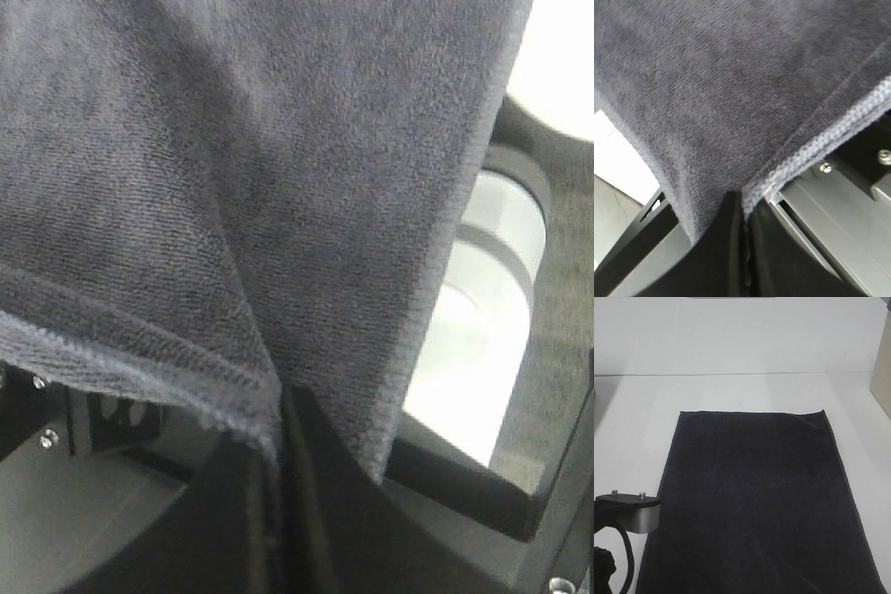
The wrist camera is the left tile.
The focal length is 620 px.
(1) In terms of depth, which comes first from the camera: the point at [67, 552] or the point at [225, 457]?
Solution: point at [225, 457]
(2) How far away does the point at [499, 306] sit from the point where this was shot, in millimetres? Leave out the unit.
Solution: 453
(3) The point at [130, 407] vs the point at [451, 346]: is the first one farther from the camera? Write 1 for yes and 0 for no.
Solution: 0
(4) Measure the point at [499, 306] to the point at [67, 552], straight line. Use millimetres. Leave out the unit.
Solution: 323
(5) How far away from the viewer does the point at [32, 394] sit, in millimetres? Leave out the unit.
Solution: 306
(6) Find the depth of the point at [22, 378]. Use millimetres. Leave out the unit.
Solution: 306
